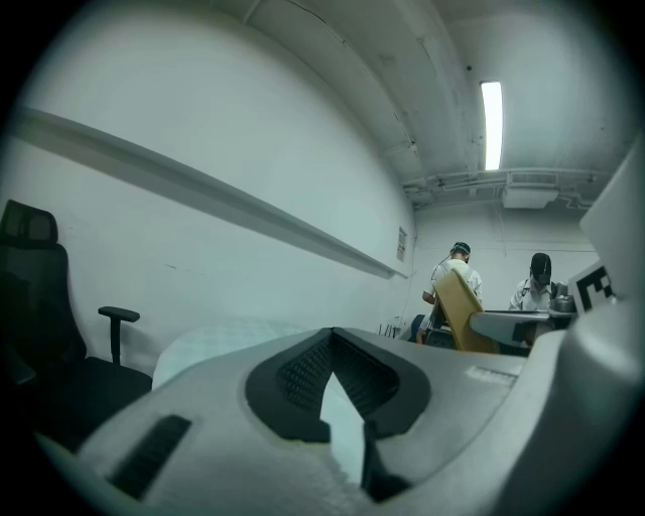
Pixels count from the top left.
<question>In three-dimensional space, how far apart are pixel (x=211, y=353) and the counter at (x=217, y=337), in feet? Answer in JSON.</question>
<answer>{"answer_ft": 0.5}</answer>
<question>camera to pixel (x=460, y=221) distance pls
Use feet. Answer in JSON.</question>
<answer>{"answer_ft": 7.9}</answer>
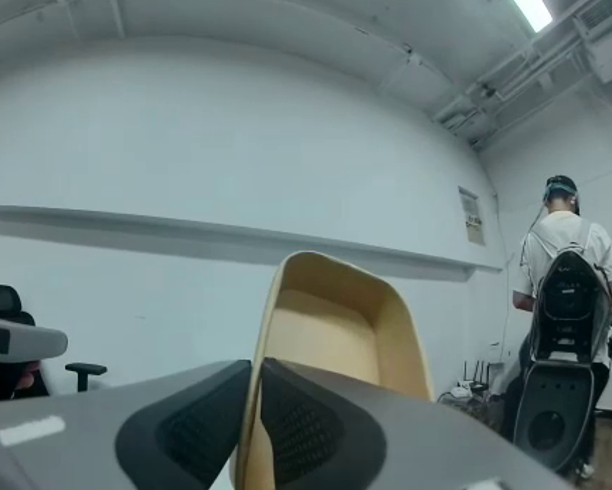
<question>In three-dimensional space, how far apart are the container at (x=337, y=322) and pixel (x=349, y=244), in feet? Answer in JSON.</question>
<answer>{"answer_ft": 4.2}</answer>
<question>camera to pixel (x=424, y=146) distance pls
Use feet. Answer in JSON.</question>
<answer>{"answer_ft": 6.7}</answer>
